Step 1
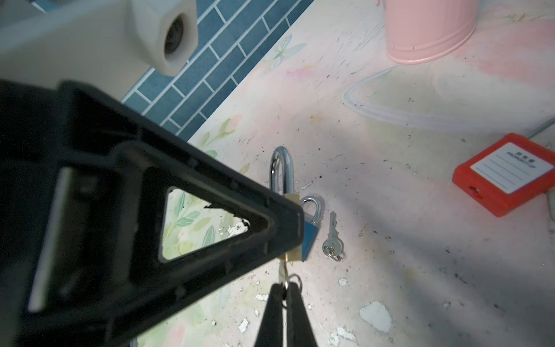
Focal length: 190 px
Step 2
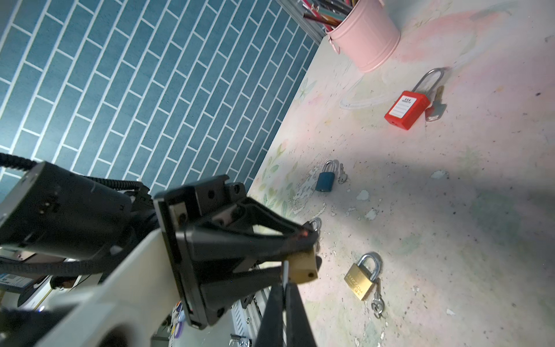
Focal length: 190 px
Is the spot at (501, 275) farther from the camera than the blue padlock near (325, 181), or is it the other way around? The blue padlock near (325, 181)
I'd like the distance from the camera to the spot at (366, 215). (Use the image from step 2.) 11.6 inches
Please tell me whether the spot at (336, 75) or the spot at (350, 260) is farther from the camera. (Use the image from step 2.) The spot at (336, 75)
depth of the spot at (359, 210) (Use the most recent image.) 12.0 inches
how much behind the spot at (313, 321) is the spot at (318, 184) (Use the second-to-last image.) 2.5 inches
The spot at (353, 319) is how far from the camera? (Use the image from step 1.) 6.2 inches
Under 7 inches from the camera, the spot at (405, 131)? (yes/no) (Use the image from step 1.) No
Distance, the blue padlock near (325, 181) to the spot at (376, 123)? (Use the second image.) 5.2 inches
